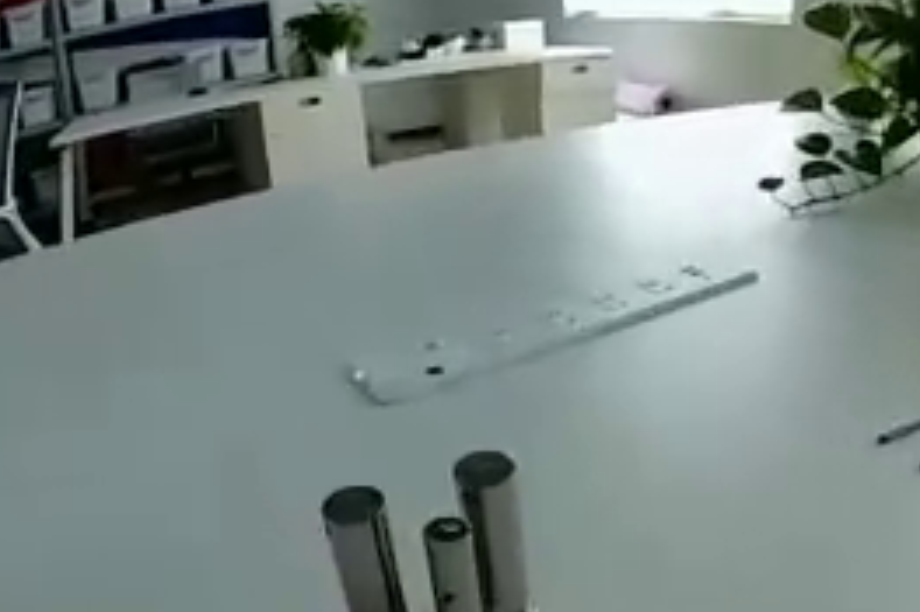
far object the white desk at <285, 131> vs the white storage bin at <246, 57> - The white storage bin
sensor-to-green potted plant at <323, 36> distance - 316.4 cm
